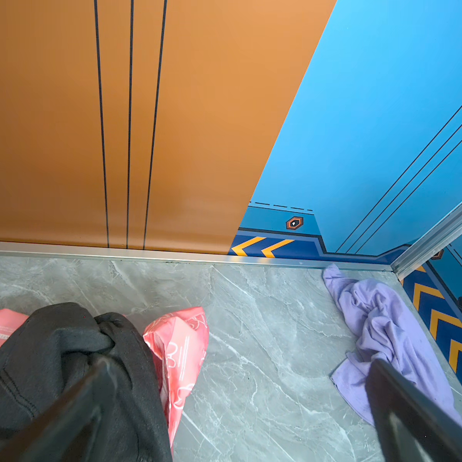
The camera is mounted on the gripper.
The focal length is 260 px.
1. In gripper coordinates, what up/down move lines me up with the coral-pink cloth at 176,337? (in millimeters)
Down 189 millimeters.
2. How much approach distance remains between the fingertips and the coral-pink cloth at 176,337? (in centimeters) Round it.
18 centimeters.
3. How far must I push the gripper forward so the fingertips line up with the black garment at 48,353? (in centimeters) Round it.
14 centimeters.
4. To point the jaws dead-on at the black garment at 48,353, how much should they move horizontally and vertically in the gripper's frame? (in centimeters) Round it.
Left 22 centimeters / down 16 centimeters.
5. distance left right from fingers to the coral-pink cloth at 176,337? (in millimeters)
Left 88 millimeters.
